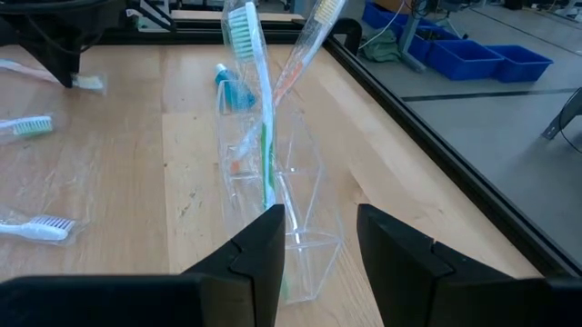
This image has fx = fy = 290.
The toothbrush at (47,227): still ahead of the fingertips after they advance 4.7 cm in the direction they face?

yep

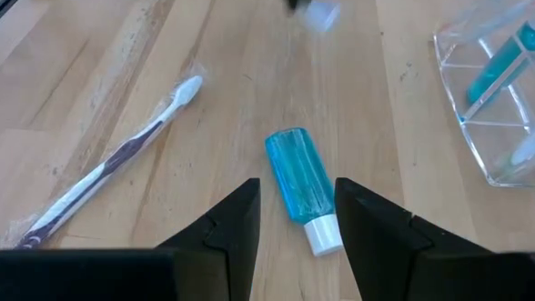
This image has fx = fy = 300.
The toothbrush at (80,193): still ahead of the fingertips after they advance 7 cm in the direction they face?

yep

